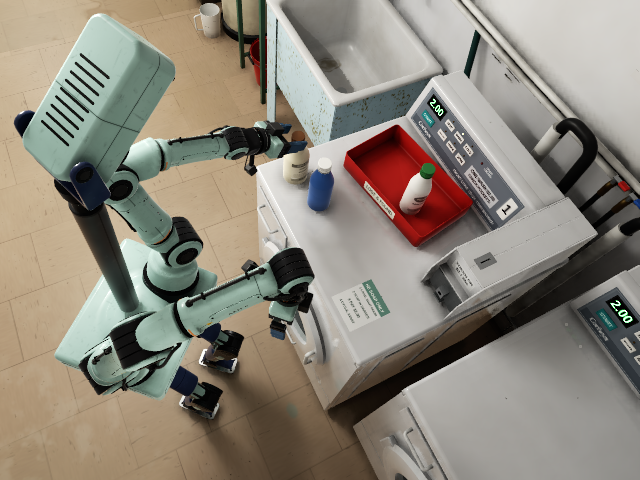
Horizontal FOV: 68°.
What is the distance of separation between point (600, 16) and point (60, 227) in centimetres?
235.2

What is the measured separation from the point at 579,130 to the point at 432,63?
0.788m

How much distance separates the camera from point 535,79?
5.078 feet

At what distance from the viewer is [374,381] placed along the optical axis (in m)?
1.871

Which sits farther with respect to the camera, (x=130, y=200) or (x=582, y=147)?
(x=582, y=147)

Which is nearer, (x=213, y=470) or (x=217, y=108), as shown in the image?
(x=213, y=470)

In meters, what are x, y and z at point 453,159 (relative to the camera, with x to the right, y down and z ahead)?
(0.426, -0.257, 1.524)

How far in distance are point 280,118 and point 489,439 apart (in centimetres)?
210.0

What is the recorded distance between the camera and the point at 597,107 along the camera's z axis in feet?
4.706

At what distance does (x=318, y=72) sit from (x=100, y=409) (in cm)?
163.9

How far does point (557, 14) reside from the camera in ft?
4.730

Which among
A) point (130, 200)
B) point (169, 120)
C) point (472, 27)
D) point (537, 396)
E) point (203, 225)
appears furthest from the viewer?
point (169, 120)

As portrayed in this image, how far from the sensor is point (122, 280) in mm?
1063

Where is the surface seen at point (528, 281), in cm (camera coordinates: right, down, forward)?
(61.9, 12.3, 141.9)

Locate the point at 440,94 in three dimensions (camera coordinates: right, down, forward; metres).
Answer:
(0.384, -0.463, 1.522)

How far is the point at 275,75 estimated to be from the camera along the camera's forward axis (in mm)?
2335

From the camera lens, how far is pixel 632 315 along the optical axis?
4.091 feet

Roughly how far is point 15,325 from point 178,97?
1477 mm

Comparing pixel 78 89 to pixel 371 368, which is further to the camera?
pixel 371 368

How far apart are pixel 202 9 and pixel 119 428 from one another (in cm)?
239.6

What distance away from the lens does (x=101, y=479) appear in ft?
6.133

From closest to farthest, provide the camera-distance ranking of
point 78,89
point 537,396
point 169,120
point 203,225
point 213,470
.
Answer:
1. point 78,89
2. point 537,396
3. point 213,470
4. point 203,225
5. point 169,120

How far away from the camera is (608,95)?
4.557 ft
